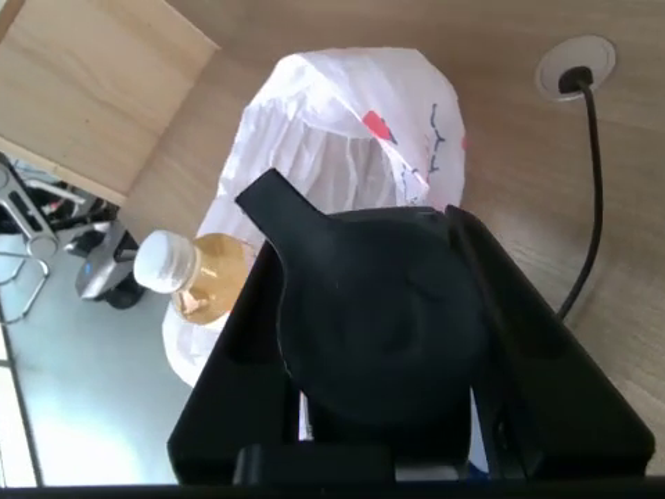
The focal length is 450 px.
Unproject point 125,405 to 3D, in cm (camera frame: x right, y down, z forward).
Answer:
(-79.4, 59.9, 175.0)

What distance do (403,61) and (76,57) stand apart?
1.748 ft

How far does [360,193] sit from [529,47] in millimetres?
196

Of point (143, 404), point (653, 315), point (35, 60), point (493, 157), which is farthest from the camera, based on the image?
point (143, 404)

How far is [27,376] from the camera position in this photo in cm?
231.4

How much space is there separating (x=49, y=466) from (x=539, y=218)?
88.00 inches

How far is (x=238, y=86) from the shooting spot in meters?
0.69

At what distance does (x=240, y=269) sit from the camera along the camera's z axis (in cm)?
32.1

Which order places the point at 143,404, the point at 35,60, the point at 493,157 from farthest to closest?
the point at 143,404, the point at 35,60, the point at 493,157

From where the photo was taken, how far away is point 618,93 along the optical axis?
33.3 cm

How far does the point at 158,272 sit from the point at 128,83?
0.53m

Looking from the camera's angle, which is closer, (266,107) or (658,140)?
(658,140)

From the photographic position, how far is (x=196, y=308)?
30.5cm

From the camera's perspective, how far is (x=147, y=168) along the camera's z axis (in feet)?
2.49

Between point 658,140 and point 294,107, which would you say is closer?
point 658,140

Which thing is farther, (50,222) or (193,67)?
(50,222)

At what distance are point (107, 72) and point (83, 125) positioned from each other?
0.09m

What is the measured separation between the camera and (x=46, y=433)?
199.4cm

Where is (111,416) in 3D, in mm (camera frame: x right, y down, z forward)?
(-859, 650, 1775)

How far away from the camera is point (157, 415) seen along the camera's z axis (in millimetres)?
1622

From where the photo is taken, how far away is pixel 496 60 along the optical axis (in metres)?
0.41

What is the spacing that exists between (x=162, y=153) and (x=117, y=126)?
0.253ft

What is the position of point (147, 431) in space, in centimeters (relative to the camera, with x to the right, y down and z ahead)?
(-65.5, 64.7, 161.8)
